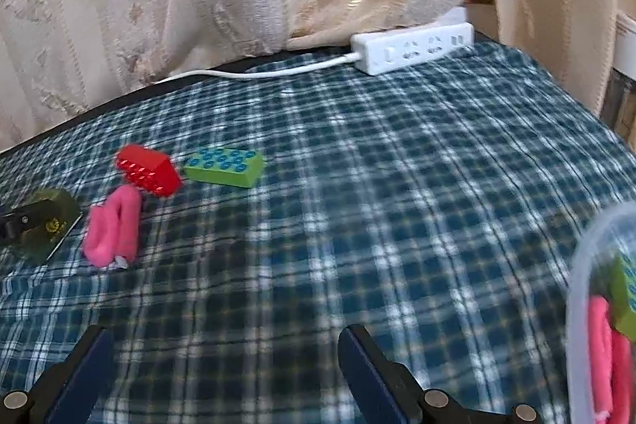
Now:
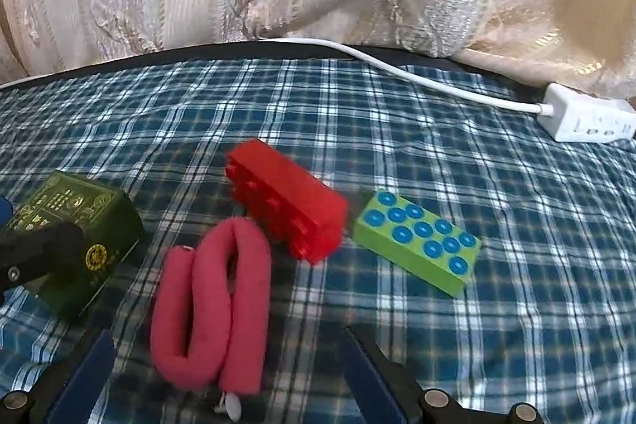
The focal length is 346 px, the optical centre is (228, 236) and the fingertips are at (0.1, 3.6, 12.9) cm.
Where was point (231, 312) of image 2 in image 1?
[119, 225]
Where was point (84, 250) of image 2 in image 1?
[45, 221]
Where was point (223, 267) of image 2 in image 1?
[115, 208]
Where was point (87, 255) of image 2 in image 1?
[47, 224]
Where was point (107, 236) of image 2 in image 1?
[61, 213]
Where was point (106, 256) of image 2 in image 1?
[58, 224]
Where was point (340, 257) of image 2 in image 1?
[182, 189]
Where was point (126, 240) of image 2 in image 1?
[71, 216]
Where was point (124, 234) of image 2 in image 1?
[69, 213]
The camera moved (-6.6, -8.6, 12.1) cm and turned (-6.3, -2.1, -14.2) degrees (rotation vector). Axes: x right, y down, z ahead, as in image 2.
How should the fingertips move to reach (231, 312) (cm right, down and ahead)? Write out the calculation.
In image 1: (119, 225)
Lens distortion: small
With the camera's turn undone = (119, 225) rotated by (6.3, 2.1, 14.2) degrees = (142, 162)
Shift in y = 162 - 312 = -150 px
Pixels from centre = 162 - 236 = -74 px
Depth = (focal length * move down - pixels from centre * move ahead) / shift = (346 * (-8.6) - (-74) * 12.1) / (-150) = (-2975.6 - (-895.4)) / (-150) = -2080.2 / (-150) = 13.9 cm
Right of the camera = (x - centre x) * depth / focal length = (231 - 228) * 13.9 / 346 = 0.1 cm
Down from the camera = (y - centre y) * depth / focal length = (312 - 236) * 13.9 / 346 = 3.1 cm
Offset = (right, down, depth) - fingertips = (0.1, 3.1, 13.9) - (0.1, 3.6, 12.9) = (0.0, -0.5, 1.0) cm
Between the fingers? maybe
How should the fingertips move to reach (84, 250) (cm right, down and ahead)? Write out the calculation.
In image 1: (45, 221)
Lens distortion: too large to triangulate
Depth ~ 14.6 cm
Right of the camera ~ -6.5 cm
Down from the camera ~ 0.6 cm
Offset = (right, down, depth) - fingertips = (-6.5, 0.6, 14.6) - (0.1, 3.6, 12.9) = (-6.6, -3.0, 1.7) cm
Between the fingers? no
